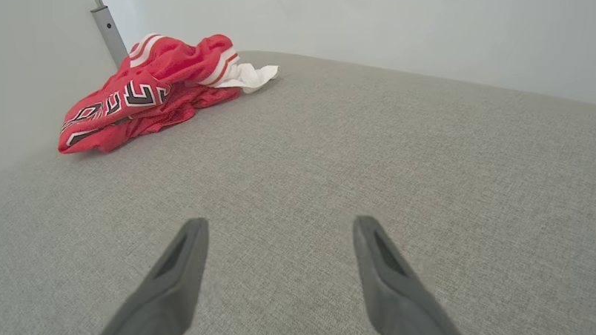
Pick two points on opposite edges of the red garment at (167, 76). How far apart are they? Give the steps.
True size ≈ 21.4 cm
Edge pixels: (65, 118), (234, 50)
Apparent size = √((234 − 65)² + (118 − 50)²) = 182 px
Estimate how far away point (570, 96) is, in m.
0.45
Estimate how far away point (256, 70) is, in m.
0.41
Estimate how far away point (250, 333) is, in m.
0.19
